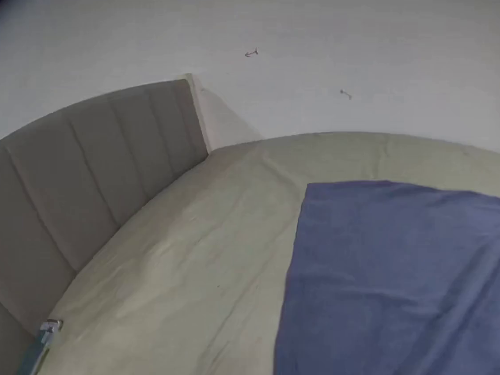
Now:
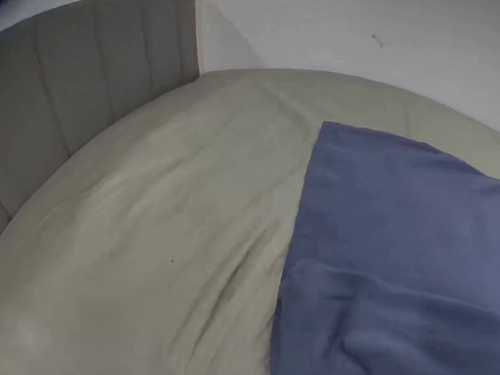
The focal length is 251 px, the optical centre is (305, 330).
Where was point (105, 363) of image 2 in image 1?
[180, 348]
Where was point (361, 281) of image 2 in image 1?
[340, 280]
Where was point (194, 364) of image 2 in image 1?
[241, 337]
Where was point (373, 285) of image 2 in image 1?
[349, 281]
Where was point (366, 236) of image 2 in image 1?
[343, 254]
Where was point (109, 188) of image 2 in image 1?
[161, 251]
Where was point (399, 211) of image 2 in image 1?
[365, 234]
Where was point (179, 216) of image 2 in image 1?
[219, 263]
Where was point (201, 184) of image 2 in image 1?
[230, 242]
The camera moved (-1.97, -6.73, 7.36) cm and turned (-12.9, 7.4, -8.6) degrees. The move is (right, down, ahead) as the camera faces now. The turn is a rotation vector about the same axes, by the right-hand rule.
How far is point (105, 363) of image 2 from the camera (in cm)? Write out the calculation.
In image 1: (180, 348)
Lens distortion: too large to triangulate
Estimated depth ≈ 11.6 cm
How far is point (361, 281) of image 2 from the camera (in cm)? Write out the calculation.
In image 1: (340, 280)
Lens distortion: small
With the camera's turn undone = (340, 280) rotated by (12.9, -7.4, 8.6) degrees = (321, 222)
Parallax in y = 222 - 281 = -59 px
Pixels from centre = 222 - 330 = -108 px
Depth = (focal length × move down - pixels from centre × move ahead) / parallax = (251 × (-6.73) - (-108) × 7.36) / (-59) = (-1689.23 - (-794.88)) / (-59) = -894.35 / (-59) = 15.2 cm
